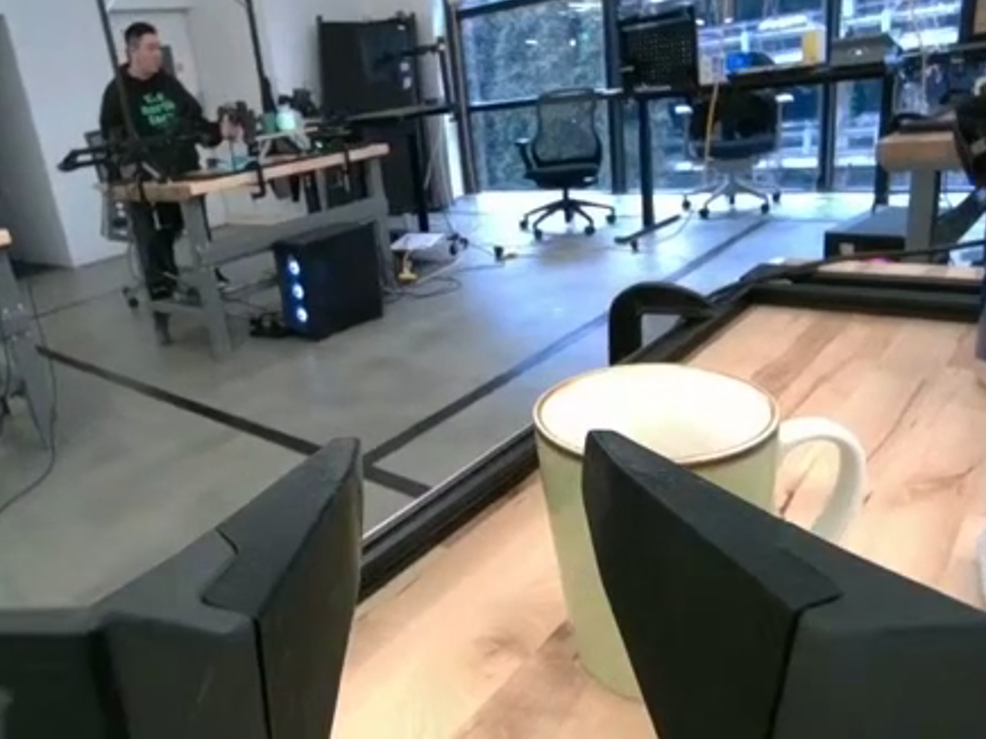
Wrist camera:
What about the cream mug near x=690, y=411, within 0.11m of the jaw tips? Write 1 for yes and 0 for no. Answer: 0
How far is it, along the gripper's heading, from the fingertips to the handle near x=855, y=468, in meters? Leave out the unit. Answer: 0.191
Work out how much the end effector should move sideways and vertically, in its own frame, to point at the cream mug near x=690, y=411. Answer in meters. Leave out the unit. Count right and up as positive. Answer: [0.102, -0.070]
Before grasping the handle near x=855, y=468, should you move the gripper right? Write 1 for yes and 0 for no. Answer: 1
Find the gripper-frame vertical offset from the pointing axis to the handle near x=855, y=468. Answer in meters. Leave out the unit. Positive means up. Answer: -0.111
